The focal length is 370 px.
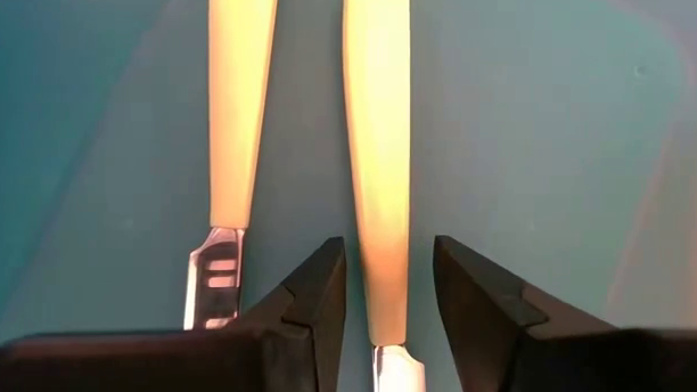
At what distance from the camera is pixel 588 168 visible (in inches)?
4.98

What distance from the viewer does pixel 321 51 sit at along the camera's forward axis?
0.12 m

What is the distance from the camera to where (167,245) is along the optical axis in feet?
0.35

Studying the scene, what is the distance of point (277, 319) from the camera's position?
0.06m

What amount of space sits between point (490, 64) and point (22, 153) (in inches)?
5.67

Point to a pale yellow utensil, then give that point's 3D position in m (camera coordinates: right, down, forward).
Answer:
[376, 164], at (0.008, -0.009, 0.103)

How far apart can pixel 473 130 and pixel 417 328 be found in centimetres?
6.7

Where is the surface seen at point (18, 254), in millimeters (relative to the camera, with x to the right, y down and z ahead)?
(-92, 16, 103)

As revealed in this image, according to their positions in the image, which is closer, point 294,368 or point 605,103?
point 294,368

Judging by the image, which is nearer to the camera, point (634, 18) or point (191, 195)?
point (191, 195)

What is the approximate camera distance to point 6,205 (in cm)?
10.2

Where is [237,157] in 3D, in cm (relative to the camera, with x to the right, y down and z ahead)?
(-3.1, -1.1, 10.4)

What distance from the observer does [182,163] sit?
0.11 meters

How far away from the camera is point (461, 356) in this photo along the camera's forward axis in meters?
0.08

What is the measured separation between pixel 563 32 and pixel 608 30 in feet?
0.06

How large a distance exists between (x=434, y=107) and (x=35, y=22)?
0.12 metres

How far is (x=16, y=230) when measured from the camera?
0.10m

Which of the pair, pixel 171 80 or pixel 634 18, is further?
pixel 634 18
